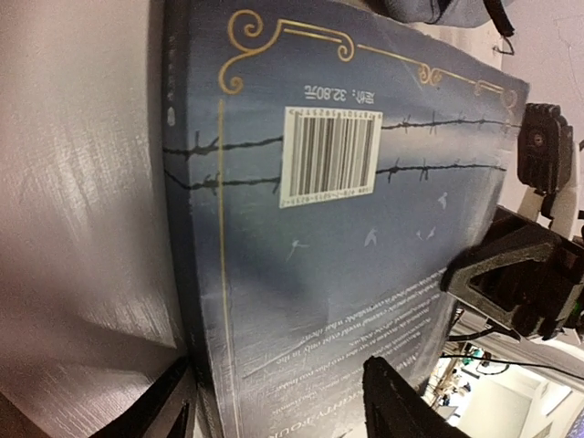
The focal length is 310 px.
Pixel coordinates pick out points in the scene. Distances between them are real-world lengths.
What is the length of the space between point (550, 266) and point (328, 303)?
0.495 feet

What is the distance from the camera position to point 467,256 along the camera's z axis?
14.6 cm

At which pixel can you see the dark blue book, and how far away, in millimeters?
[347, 255], 97 millimeters

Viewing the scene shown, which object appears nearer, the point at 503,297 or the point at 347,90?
the point at 347,90

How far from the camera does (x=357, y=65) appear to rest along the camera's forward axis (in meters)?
0.073

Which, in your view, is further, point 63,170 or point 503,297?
point 503,297

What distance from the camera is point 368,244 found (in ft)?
0.332

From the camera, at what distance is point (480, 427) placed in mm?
3365

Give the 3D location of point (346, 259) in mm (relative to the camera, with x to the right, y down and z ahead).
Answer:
(20, 15, 98)

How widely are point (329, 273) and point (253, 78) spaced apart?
0.062 m

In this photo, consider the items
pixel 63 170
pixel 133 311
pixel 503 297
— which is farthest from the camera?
pixel 503 297

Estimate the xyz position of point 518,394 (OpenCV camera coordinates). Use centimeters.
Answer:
(380.6, 294.2, 343.8)

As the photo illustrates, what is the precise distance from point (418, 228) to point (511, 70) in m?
0.454

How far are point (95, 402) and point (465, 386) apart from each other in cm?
301.1

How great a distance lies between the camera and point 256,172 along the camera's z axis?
0.070 metres

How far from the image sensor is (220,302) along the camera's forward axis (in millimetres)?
77

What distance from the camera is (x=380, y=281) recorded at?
0.113 meters

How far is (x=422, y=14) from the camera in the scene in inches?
4.08
